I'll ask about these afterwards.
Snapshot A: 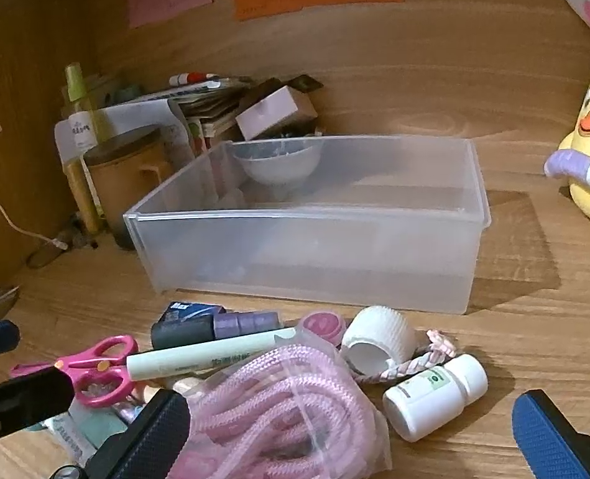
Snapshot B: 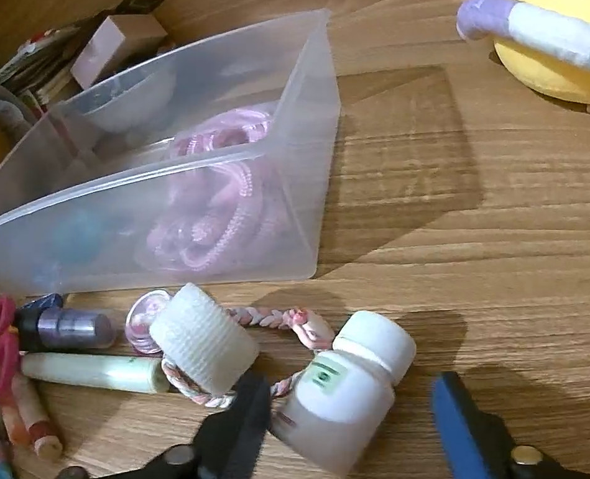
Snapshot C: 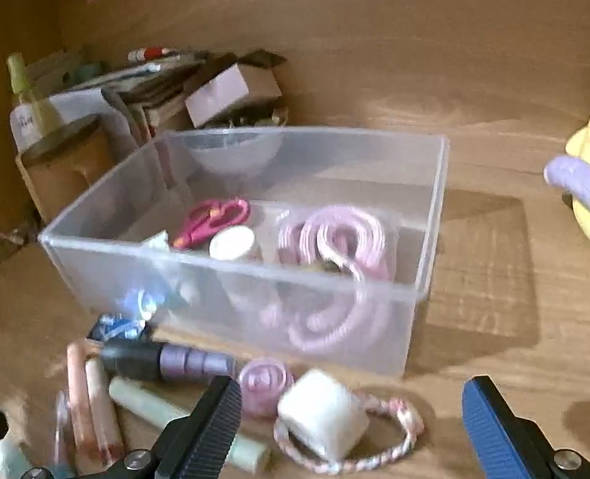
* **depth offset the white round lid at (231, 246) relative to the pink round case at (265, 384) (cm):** 3.3
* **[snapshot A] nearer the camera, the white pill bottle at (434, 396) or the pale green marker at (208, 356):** white pill bottle
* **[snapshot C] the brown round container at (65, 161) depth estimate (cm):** 29.5
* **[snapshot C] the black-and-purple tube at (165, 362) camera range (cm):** 20.0
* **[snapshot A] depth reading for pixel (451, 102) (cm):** 39.9
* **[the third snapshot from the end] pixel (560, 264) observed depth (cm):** 25.5
